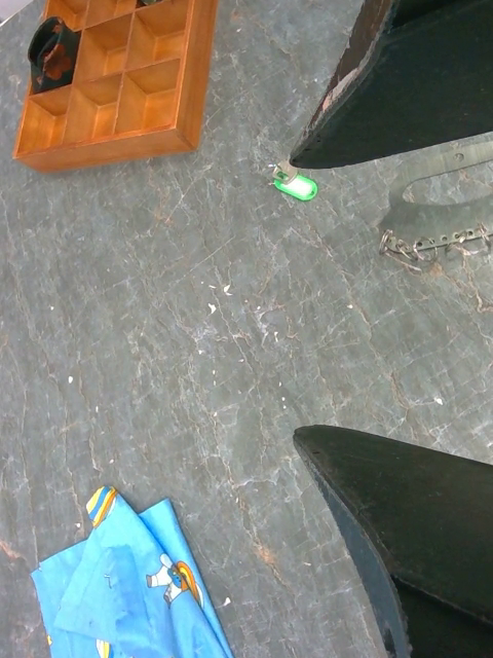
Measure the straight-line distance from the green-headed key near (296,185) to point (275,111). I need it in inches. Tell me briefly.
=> The green-headed key near (296,185) and point (275,111) are 3.7 inches apart.
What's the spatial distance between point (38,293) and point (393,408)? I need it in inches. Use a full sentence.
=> Taking depth into account, point (38,293) and point (393,408) are 17.9 inches apart.
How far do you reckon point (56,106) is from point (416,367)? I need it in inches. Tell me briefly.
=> The estimated distance from point (416,367) to point (56,106) is 22.0 inches.
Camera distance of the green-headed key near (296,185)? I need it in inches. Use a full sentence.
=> The range from the camera to the green-headed key near (296,185) is 17.0 inches.
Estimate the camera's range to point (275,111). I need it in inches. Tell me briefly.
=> The scene depth at point (275,111) is 17.9 inches.
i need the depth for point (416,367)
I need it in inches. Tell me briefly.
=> From the lens, point (416,367) is about 14.4 inches away.
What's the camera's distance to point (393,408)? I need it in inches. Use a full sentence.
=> Seen from the camera, point (393,408) lies at a depth of 14.6 inches.
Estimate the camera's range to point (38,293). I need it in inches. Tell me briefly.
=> Point (38,293) appears at a camera distance of 22.6 inches.
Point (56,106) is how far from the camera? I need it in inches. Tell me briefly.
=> Measured from the camera, point (56,106) is 22.7 inches away.
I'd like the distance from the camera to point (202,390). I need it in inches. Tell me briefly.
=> Measured from the camera, point (202,390) is 17.7 inches away.
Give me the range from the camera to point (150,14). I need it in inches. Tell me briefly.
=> Looking through the camera, point (150,14) is about 19.8 inches away.
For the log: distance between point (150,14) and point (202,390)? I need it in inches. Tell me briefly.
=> distance from point (150,14) to point (202,390) is roughly 17.7 inches
